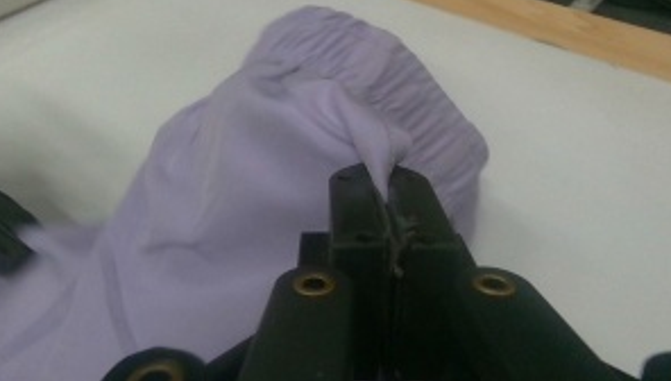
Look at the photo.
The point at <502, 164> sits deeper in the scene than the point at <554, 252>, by 38 millimeters.
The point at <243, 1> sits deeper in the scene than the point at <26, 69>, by 59 millimeters.
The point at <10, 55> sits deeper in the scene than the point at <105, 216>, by 96 millimeters.
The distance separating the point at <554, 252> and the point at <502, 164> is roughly 59 millimeters.
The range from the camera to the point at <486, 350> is 61 millimeters.
